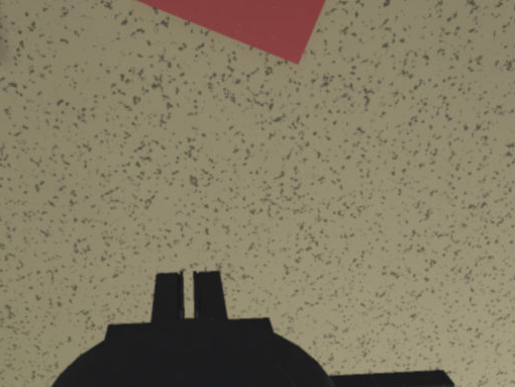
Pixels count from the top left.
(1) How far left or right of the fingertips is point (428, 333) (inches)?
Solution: 6.1 to the right
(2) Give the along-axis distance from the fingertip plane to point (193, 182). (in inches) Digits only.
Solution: 2.9
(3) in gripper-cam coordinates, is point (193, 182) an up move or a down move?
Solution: up
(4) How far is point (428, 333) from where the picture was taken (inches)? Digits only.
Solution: 10.5
